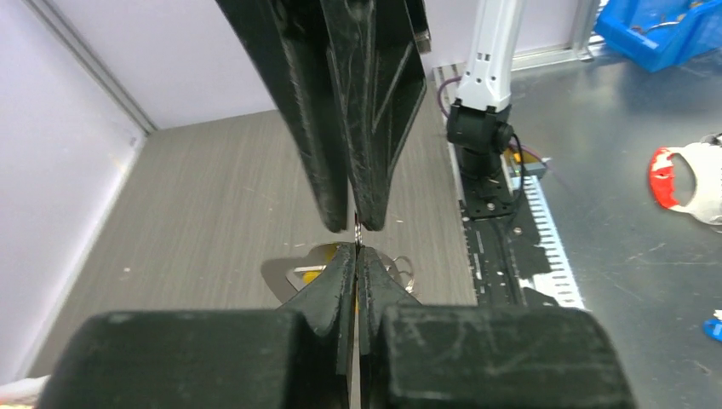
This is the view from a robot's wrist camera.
camera depth of the spot at pixel (698, 344) (millimeters):
409
the spot at pixel (620, 186)/the spot at pixel (94, 175) farther from lens:
spot at pixel (94, 175)
camera depth of the spot at pixel (484, 377) (millimeters):
31
the spot at pixel (706, 253) range from camera (millimeters):
464
the spot at pixel (620, 186)–the spot at pixel (698, 344) distance (millimeters):
232
estimated 3D distance, the spot at pixel (673, 227) to the spot at pixel (706, 253) (millimeters):
46
